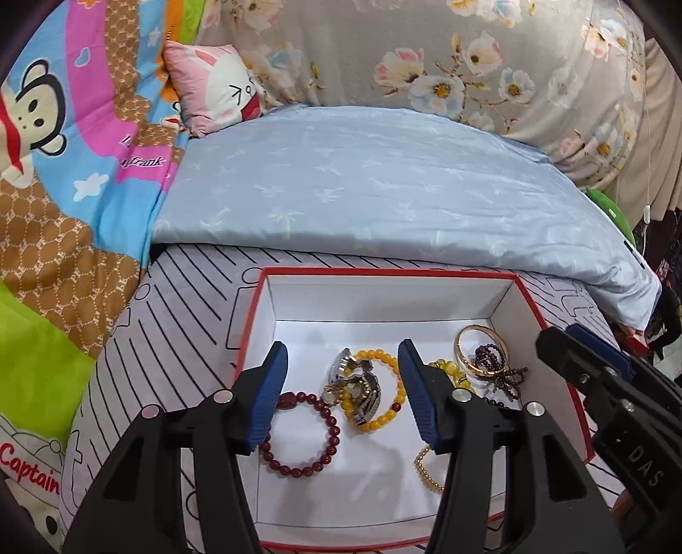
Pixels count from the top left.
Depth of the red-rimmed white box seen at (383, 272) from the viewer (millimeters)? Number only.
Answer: 199
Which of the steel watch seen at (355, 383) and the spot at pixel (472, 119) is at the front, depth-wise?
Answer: steel watch seen at (355, 383)
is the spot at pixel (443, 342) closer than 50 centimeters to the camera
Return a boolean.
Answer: True
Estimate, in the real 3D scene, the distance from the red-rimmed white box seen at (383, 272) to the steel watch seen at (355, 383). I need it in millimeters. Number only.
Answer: 87
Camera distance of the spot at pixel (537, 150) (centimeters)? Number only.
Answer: 78.8
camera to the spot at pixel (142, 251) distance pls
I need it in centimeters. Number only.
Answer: 26.8
